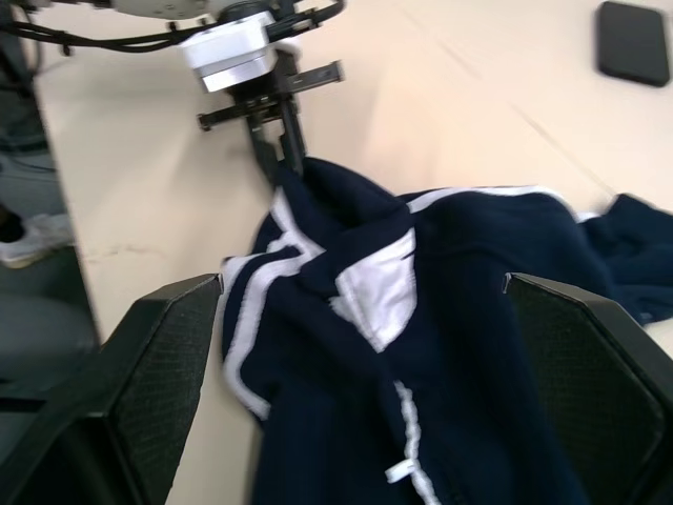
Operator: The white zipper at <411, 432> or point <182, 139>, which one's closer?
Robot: white zipper at <411, 432>
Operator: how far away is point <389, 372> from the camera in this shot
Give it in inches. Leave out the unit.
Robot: 8.0
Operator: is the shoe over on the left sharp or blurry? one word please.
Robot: blurry
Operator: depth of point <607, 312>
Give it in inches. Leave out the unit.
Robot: 2.8
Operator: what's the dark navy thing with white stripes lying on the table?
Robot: a piece of clothing, likely a jacket
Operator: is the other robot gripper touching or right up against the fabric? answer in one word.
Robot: yes
